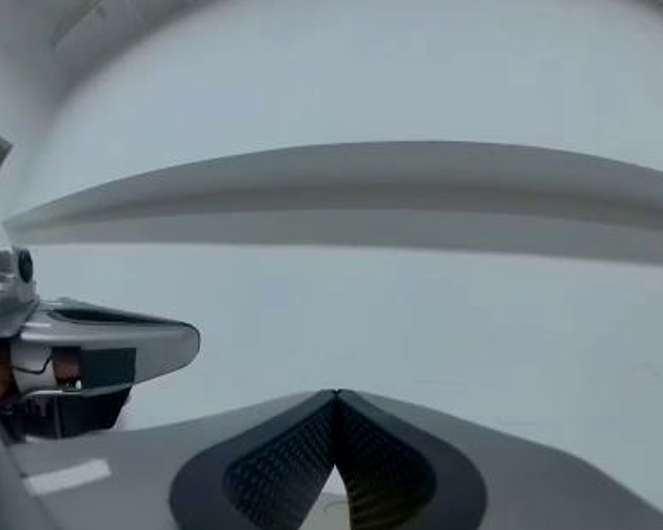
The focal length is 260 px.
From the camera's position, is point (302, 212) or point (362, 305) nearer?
point (362, 305)

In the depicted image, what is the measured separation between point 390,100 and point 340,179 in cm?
21.0

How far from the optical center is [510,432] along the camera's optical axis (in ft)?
1.26

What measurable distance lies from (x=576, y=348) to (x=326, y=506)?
0.59 m

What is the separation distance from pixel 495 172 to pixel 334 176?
359 mm

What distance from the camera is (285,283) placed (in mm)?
598

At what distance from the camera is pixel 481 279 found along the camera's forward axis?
49.7 centimetres

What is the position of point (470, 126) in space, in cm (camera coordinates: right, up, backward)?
(26.2, 26.7, -42.5)

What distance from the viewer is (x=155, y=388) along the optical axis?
0.59 m

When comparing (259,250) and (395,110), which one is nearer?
(395,110)

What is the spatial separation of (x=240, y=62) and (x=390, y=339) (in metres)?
0.90

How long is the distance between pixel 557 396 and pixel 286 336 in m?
0.59

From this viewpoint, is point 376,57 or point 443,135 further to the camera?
point 376,57

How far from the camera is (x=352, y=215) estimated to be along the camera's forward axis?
61.2 centimetres

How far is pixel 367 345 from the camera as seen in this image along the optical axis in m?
0.51

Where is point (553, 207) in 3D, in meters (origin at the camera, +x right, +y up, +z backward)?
(0.531, 0.145, -0.498)

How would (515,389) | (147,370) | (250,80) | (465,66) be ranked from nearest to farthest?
(147,370), (515,389), (465,66), (250,80)

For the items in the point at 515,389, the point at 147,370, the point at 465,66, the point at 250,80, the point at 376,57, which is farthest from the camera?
the point at 250,80

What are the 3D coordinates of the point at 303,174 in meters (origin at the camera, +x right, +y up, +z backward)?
(-0.066, 0.215, -0.599)

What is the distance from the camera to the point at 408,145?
1.507 feet

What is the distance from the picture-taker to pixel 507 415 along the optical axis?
39.7cm

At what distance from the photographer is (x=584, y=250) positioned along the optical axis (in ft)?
1.48

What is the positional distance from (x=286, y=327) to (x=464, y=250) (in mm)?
427
